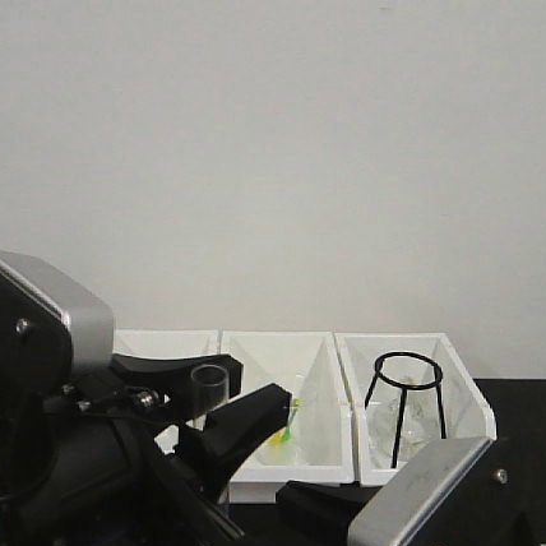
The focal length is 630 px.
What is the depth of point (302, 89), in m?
0.80
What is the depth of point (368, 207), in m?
0.86
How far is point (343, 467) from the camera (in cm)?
69.5
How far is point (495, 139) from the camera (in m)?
0.84
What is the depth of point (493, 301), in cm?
92.8
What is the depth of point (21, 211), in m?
0.87
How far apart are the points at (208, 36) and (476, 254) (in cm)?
47.2
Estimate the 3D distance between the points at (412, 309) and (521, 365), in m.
0.21
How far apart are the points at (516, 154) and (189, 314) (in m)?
0.51
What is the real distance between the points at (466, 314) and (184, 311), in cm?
41.9
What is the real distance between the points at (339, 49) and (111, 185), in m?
0.35
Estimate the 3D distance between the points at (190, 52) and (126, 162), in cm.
16.3
